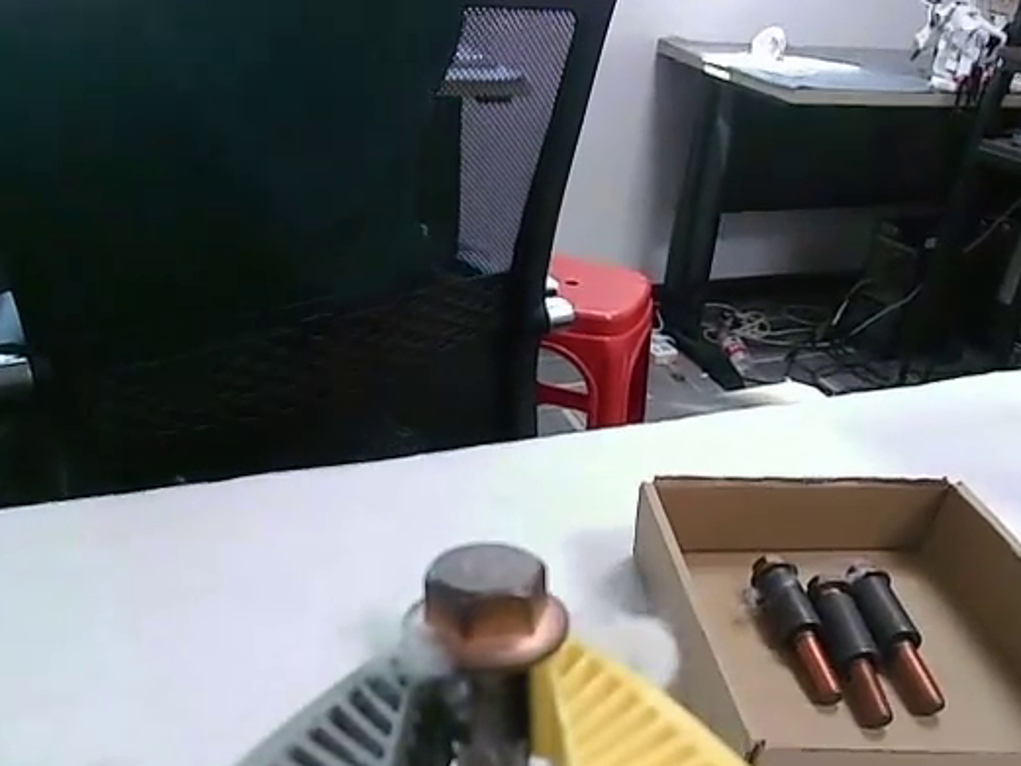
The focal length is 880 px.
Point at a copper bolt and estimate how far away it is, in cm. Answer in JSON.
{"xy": [867, 700], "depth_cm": 34.3}
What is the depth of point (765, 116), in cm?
219.9
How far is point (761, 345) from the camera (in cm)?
241.4
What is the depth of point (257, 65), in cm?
61.5
